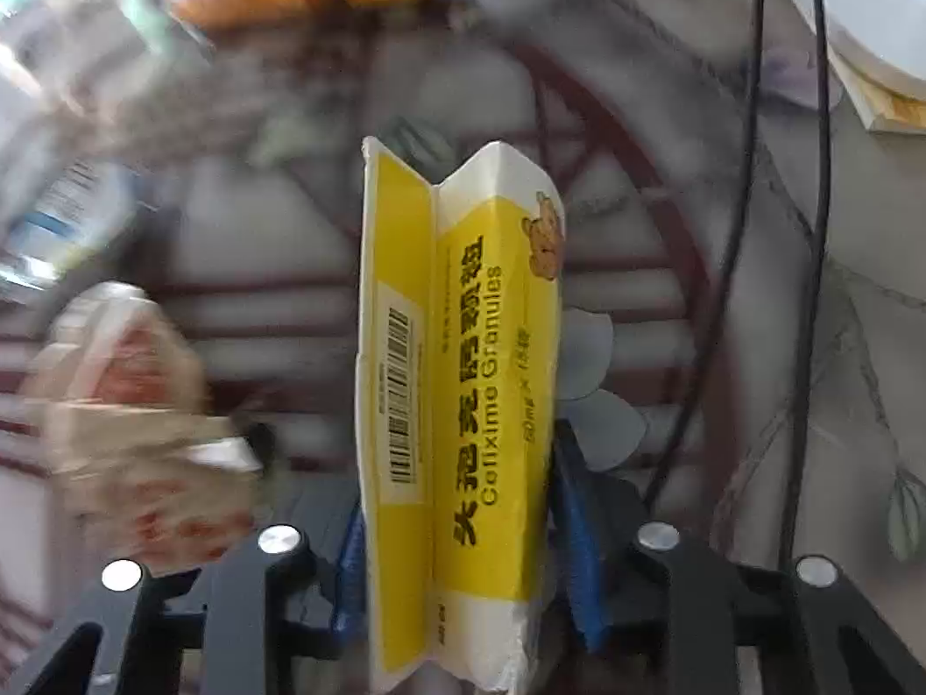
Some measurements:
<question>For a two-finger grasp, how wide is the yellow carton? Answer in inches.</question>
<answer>1.4 inches</answer>
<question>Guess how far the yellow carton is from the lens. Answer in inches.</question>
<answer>4.3 inches</answer>
